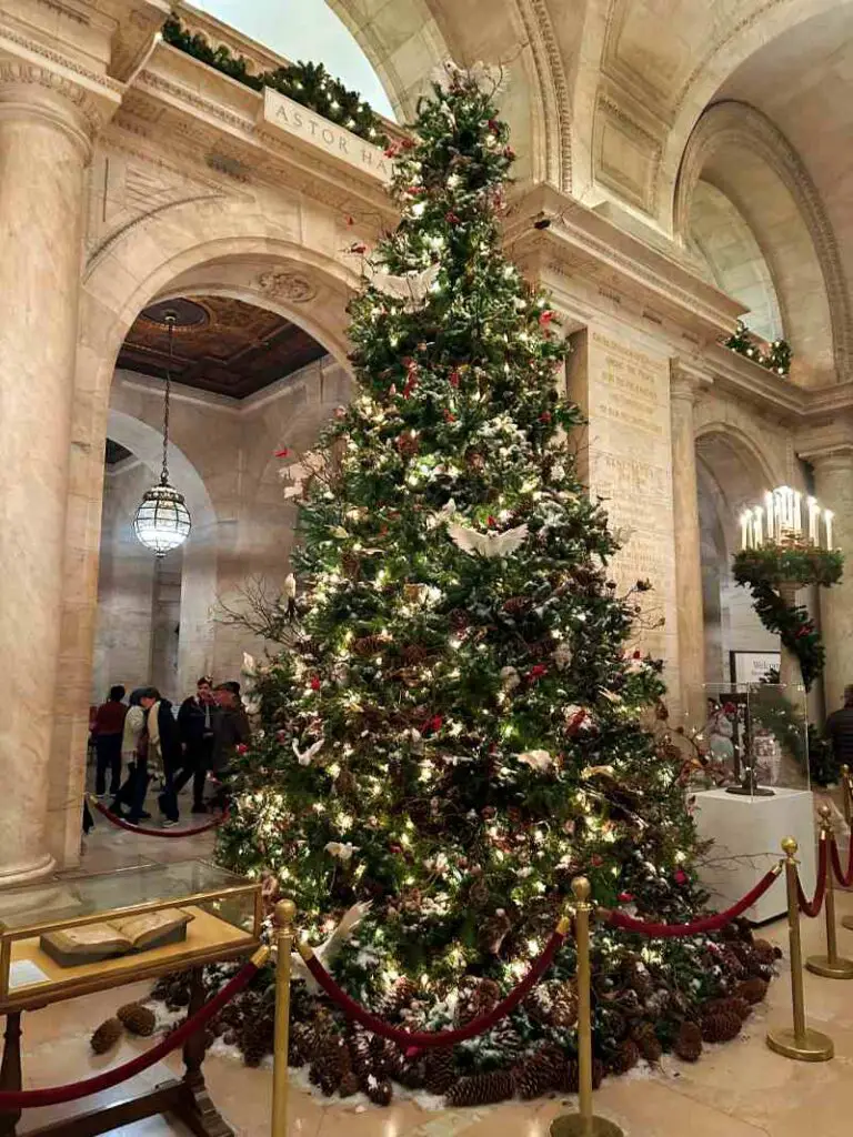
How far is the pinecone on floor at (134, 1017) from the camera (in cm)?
358.4
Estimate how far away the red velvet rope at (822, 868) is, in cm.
377.3
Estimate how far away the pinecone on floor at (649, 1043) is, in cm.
342.2
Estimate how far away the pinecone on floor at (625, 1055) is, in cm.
332.6
